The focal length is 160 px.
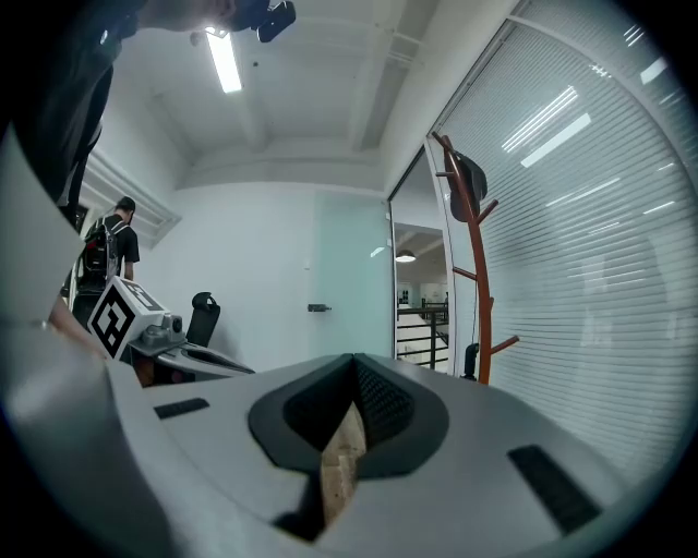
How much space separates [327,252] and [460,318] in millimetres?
1303

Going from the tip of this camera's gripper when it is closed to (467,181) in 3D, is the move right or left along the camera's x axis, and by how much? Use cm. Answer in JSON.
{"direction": "right", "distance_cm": 37.7}

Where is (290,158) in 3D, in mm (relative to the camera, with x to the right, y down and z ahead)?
(-805, -1565, 1840)

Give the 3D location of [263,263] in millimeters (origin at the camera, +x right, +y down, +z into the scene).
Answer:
(-896, -134, 1559)

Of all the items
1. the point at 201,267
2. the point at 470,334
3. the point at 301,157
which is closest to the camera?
the point at 470,334

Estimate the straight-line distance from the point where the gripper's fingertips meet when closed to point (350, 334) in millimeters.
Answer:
1566

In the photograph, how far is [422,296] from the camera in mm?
3249

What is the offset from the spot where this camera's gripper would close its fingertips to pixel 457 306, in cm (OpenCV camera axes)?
(58.7, 11.4, 69.6)

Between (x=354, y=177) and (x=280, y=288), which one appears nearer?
(x=280, y=288)

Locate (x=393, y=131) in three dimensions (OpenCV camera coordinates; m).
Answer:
(0.495, -1.721, 1.547)

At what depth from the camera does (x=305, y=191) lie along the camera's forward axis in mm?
1753

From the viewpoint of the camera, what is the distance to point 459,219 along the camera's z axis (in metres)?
0.468

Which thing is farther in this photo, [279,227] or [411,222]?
[411,222]

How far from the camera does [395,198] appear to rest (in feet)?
6.253

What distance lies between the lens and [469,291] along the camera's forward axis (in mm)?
727

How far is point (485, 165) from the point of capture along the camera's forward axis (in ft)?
1.870

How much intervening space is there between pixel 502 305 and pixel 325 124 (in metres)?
2.792

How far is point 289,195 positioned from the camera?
1.714m

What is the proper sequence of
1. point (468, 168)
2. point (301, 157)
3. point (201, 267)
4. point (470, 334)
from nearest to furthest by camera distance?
point (468, 168), point (470, 334), point (201, 267), point (301, 157)

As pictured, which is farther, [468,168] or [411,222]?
[411,222]

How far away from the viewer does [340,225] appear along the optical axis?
1.728 metres

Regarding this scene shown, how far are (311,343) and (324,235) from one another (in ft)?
3.612

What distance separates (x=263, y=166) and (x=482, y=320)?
256.6 centimetres

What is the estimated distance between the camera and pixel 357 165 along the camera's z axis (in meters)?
1.972

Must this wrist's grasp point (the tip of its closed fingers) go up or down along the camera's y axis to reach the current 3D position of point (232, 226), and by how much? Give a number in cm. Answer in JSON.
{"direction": "up", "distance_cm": 61.2}

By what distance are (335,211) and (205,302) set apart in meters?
1.569

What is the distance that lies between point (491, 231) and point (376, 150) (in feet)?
7.385
